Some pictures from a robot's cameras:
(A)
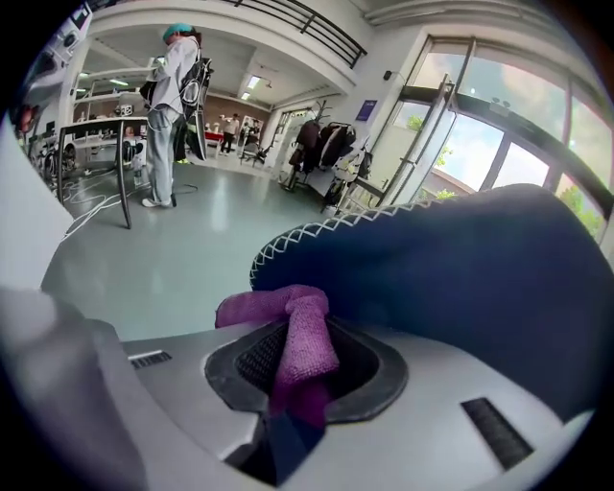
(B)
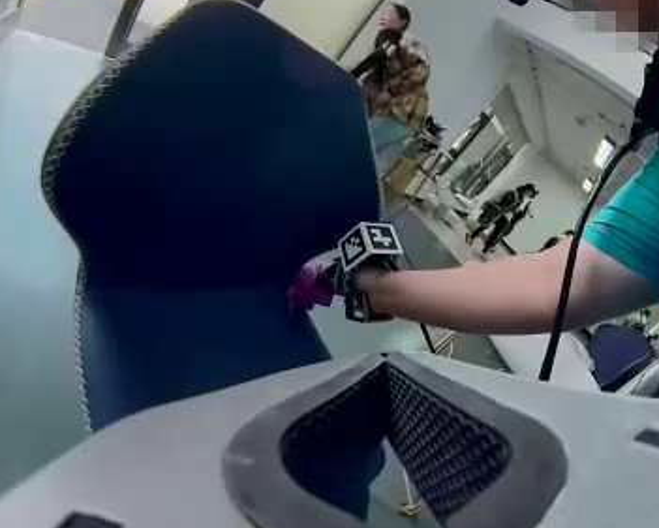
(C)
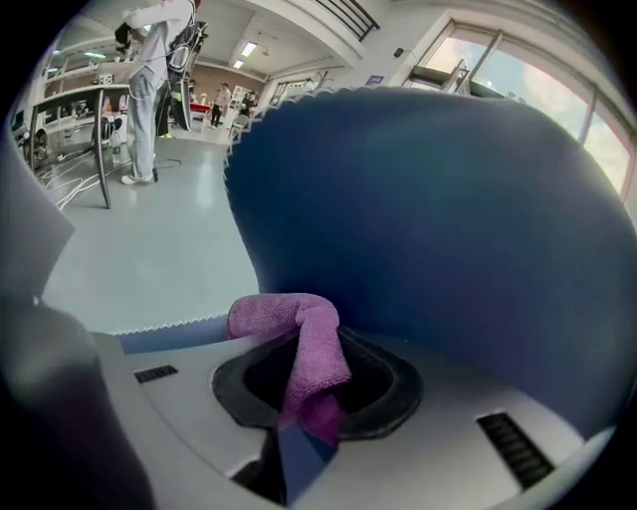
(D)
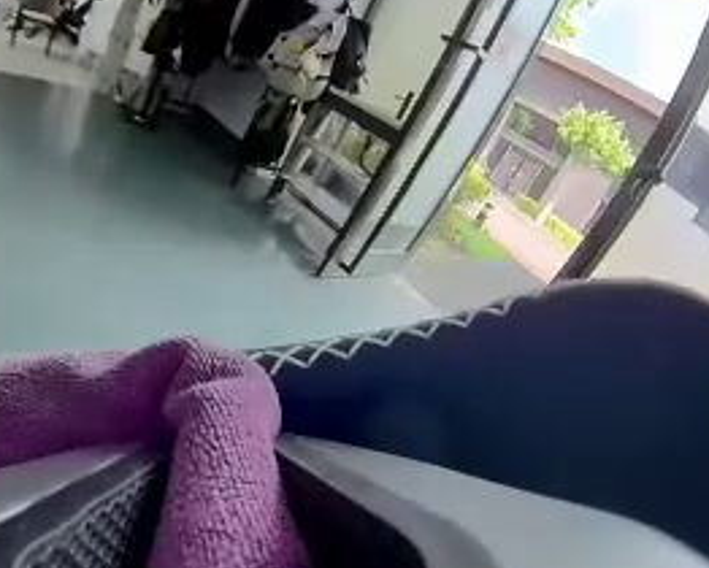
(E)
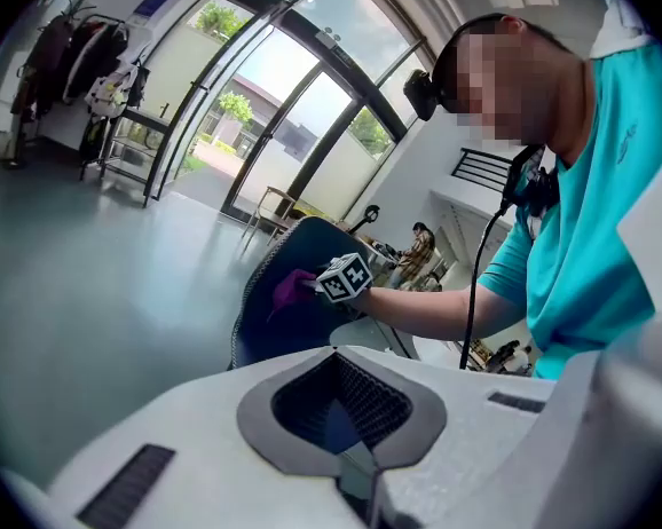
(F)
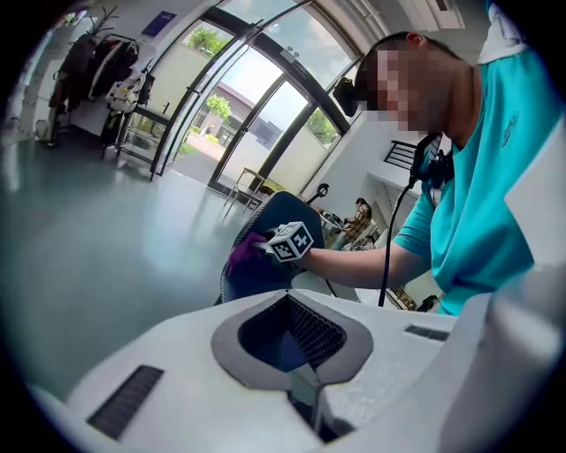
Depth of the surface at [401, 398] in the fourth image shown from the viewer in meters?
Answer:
0.13 m
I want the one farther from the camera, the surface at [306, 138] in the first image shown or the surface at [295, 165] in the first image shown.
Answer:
The surface at [295, 165] in the first image shown
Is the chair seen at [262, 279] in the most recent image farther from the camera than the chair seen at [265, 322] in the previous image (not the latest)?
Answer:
Yep
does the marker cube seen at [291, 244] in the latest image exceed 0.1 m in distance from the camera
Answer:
Yep
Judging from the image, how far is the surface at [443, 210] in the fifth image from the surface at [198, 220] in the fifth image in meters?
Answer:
4.56 m
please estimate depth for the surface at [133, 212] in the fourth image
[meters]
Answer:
1.54 m
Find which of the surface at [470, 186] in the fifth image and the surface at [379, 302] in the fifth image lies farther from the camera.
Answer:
The surface at [470, 186] in the fifth image
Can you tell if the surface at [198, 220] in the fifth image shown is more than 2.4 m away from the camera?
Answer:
Nope
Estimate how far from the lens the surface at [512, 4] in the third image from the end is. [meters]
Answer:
1.47 m
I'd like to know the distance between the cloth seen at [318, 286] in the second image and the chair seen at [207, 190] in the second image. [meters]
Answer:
0.29 m
